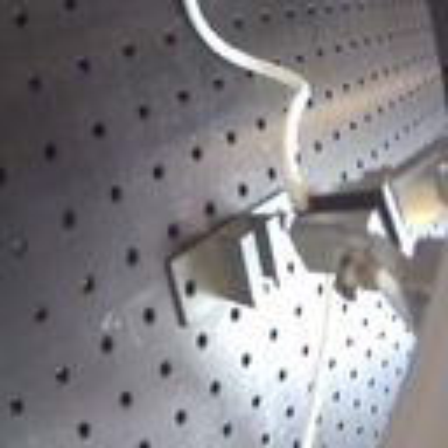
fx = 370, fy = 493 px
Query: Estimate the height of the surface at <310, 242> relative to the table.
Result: approximately 8 cm
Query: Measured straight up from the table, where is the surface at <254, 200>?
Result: approximately 0 cm
